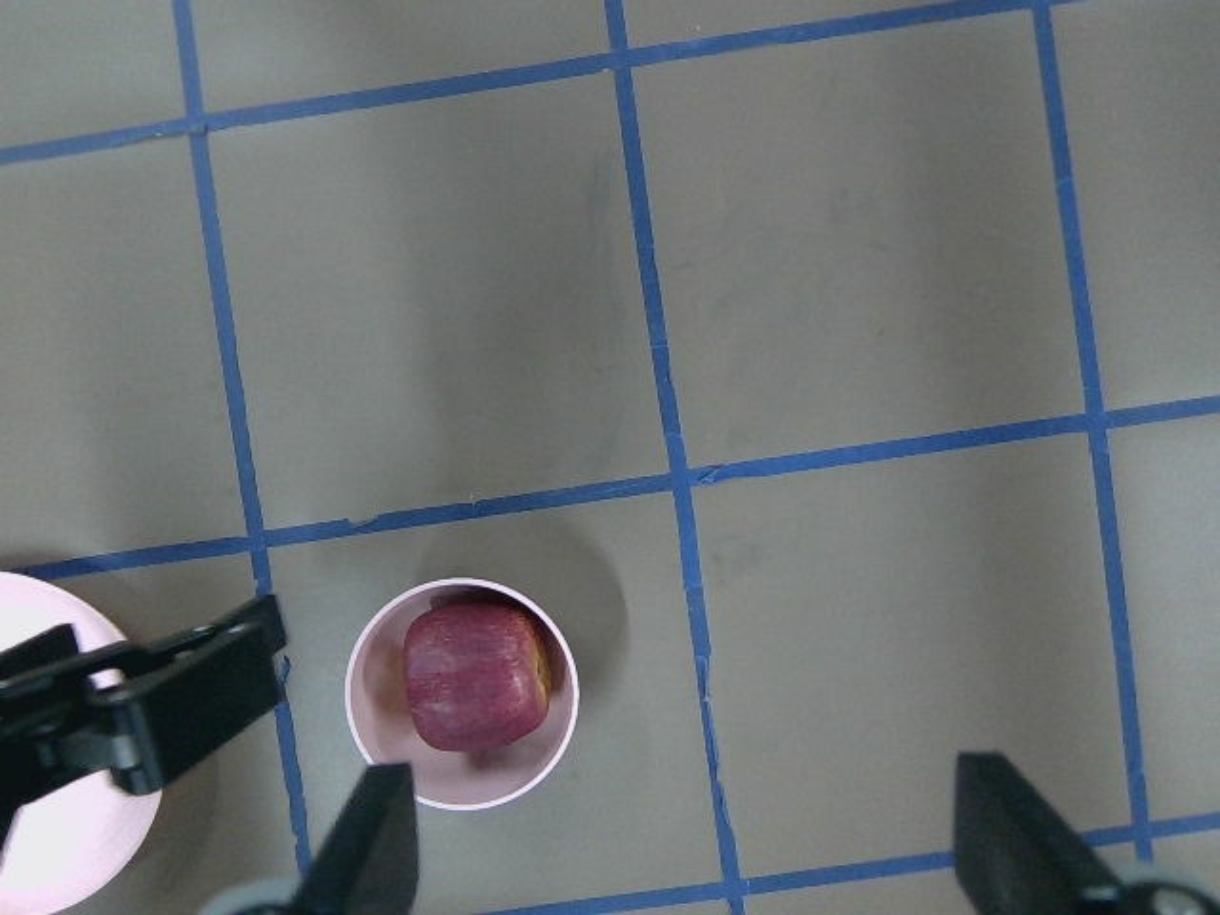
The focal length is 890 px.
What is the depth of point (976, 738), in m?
0.51
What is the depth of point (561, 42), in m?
0.49
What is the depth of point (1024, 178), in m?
0.49
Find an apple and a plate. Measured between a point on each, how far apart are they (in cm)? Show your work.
Apple: pixel (477, 671), depth ≈ 43.7 cm
Plate: pixel (73, 837), depth ≈ 50.5 cm
Difference across the image ≈ 26.8 cm
Depth difference = 50.5 − 43.7 = 6.8 cm
Straight-line distance = √(difference across the image² + depth difference²) = √(26.8² + 6.8²) = 27.6 cm
